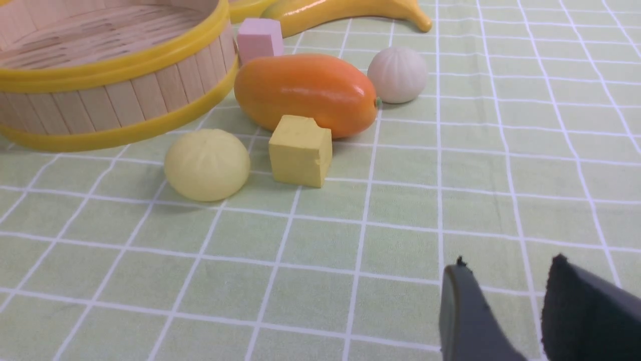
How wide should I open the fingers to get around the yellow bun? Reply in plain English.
A gripper closing on the yellow bun needs an opening of about 0.055 m.
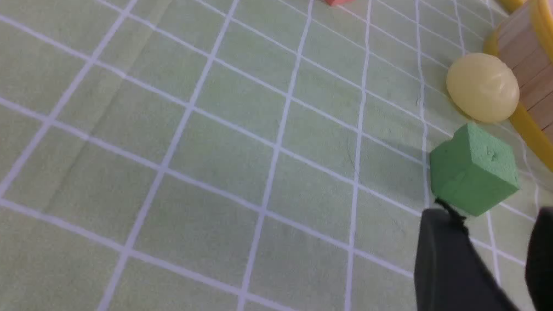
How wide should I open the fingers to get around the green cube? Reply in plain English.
A gripper closing on the green cube needs an opening of about 0.053 m.
